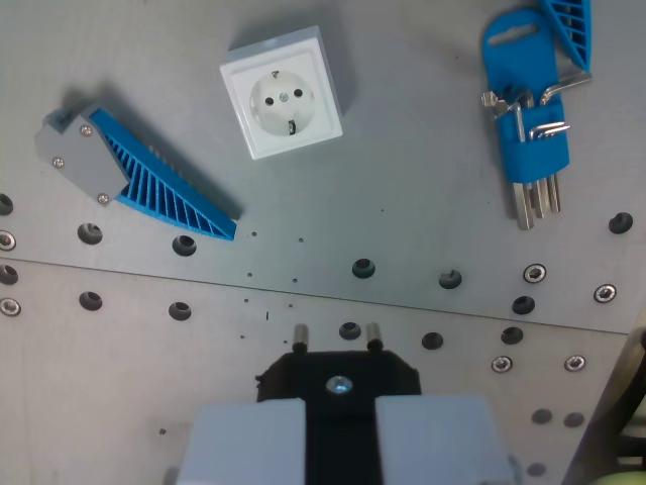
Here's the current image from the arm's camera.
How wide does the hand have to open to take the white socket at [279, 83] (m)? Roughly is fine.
Close to 0.06m.
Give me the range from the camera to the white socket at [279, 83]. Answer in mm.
About 372mm from the camera.
